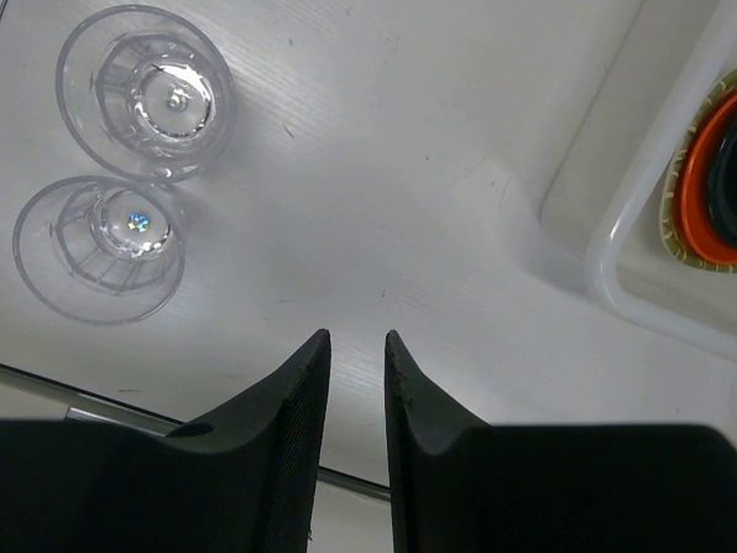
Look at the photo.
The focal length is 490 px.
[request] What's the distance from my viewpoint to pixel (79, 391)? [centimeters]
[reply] 37.0 cm, roughly.
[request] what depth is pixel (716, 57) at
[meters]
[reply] It's 0.264 m away.
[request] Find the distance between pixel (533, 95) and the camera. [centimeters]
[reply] I'd say 37.4 cm.
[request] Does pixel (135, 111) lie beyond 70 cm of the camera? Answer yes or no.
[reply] No
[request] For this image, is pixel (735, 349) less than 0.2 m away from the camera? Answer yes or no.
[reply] No
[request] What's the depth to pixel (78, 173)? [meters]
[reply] Its depth is about 0.323 m.
